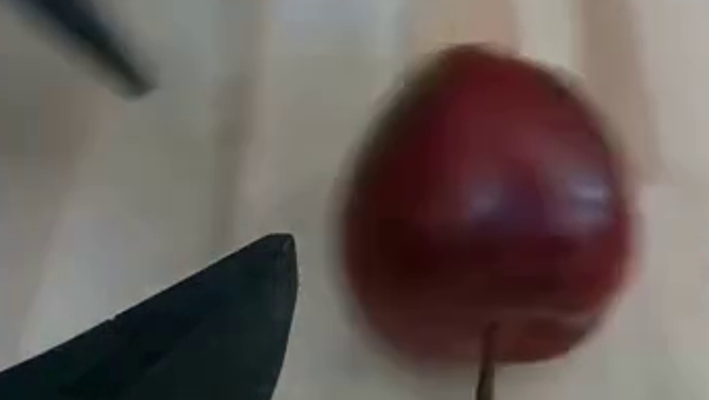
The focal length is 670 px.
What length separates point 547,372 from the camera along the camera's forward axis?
0.568 feet

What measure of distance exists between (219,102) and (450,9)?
0.284ft

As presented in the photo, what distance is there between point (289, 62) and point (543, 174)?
0.389 ft

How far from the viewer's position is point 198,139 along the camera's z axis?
0.21 m

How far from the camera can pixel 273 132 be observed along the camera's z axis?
211 millimetres

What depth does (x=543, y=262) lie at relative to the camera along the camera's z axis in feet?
0.42

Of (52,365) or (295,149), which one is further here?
(295,149)

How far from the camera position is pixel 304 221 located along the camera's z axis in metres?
0.20

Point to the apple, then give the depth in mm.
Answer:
[489, 211], 128 mm

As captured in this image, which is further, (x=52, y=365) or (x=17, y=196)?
(x=17, y=196)

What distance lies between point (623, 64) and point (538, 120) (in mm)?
107

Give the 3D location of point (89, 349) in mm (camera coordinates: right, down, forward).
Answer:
(-26, 15, 74)

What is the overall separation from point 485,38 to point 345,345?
117 mm

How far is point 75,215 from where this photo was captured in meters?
0.20

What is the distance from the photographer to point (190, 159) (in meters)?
0.21

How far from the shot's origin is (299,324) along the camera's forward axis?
0.18 metres

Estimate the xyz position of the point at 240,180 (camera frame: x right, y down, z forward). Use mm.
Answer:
(-32, -6, 204)

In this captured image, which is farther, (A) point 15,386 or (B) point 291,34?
(B) point 291,34
